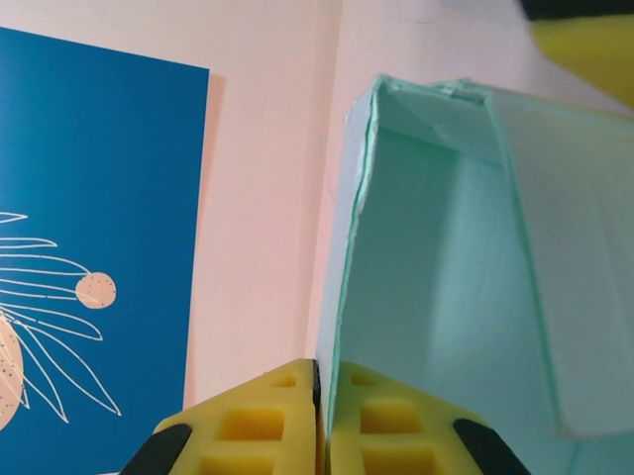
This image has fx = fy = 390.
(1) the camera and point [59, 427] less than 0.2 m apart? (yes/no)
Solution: no
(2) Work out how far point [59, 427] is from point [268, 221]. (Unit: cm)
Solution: ~29.1 cm
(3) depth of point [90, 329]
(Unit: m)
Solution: ~0.380 m
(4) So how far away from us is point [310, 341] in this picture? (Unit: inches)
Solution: ~16.8 in
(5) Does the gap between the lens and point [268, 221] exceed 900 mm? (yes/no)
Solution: no
